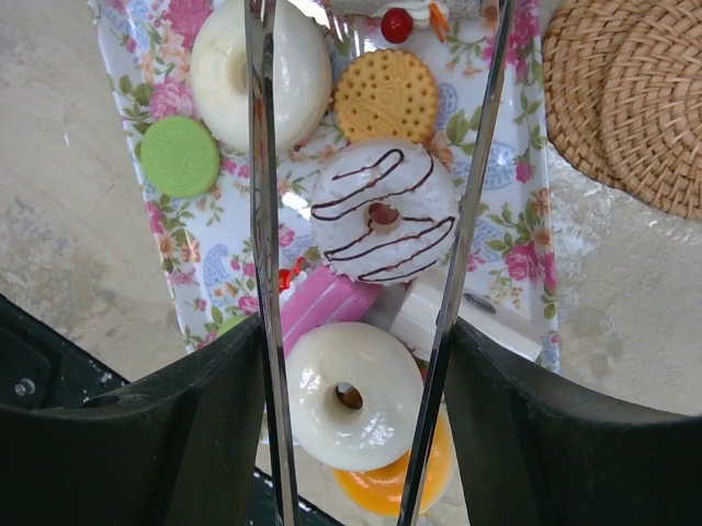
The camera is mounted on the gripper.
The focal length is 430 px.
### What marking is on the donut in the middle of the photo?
It has dark brown wavy lines drizzled across its white icing.

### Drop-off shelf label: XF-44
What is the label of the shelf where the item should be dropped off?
XF-44

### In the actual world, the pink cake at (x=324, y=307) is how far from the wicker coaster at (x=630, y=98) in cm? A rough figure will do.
approx. 16 cm

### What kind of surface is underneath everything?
Everything is on a mottled, beige-grey surface that looks like stone or concrete.

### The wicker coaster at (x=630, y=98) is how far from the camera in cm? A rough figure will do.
approx. 17 cm

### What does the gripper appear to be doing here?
It seems to be reaching over a tray of sweet treats, perhaps to pick one up.

